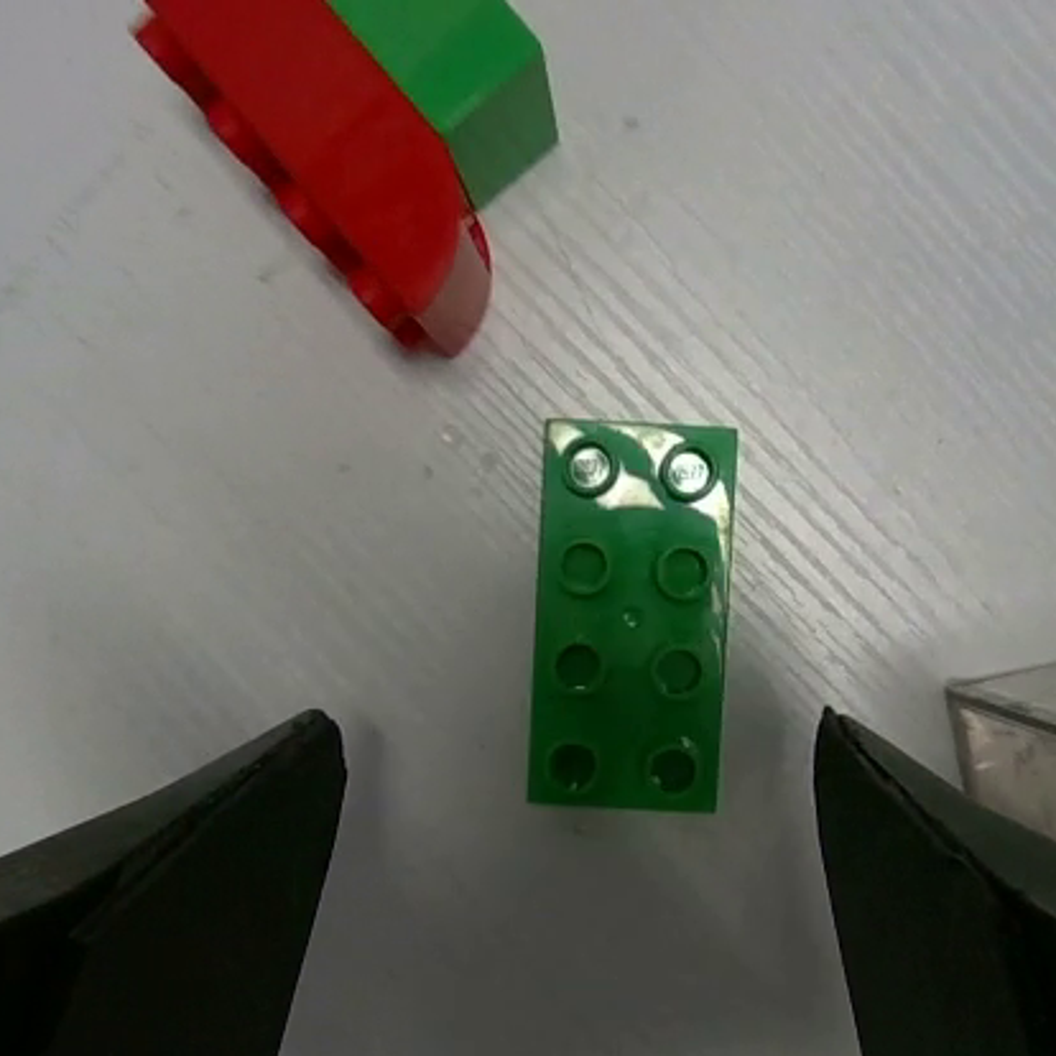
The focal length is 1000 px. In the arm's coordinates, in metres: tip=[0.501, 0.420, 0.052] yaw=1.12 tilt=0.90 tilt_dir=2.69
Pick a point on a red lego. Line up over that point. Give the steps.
Red lego: pixel (279, 77)
Going straight down, the gripper lands at: (579, 730)
Gap right in the picture ~ -0.041 m
Gap up in the picture ~ 0.092 m
Picture right, in the arm's axes = (cos(yaw), sin(yaw)) = (cos(1.12), sin(1.12)) = (0.436, 0.900)
Picture up, in the arm's axes = (-sin(yaw), cos(yaw)) = (-0.900, 0.436)
Move = gap right * picture right + gap up * picture up = -0.041 * (0.436, 0.900) + 0.092 * (-0.900, 0.436) = (-0.101, 0.003) m
Target = tip + move = (0.501, 0.420) + (-0.101, 0.003) = (0.400, 0.423) m
Length of the move = sqrt((-0.101)**2 + 0.003**2) = 0.101 m
Already lined up (within 0.02 m)? 0.101 >= 0.02, so no
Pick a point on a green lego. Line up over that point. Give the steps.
Green lego: pixel (636, 496)
Going straight down, the gripper lands at: (579, 730)
Gap right in the picture ~ 0.009 m
Gap up in the picture ~ 0.037 m
Picture right, in the arm's axes = (cos(yaw), sin(yaw)) = (cos(1.12), sin(1.12)) = (0.436, 0.900)
Picture up, in the arm's axes = (-sin(yaw), cos(yaw)) = (-0.900, 0.436)
Move = gap right * picture right + gap up * picture up = 0.009 * (0.436, 0.900) + 0.037 * (-0.900, 0.436) = (-0.029, 0.024) m
Target = tip + move = (0.501, 0.420) + (-0.029, 0.024) = (0.472, 0.444) m
Length of the move = sqrt((-0.029)**2 + 0.024**2) = 0.038 m
Already lined up (within 0.02 m)? 0.038 >= 0.02, so no
